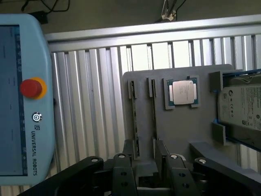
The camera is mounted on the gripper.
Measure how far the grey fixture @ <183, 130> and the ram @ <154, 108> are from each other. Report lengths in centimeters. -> about 7.4 cm
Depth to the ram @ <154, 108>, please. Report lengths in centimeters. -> about 29.6 cm
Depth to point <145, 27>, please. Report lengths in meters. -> about 0.307 m
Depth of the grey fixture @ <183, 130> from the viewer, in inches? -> about 12.1 in
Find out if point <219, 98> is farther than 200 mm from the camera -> yes
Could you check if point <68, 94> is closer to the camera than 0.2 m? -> no
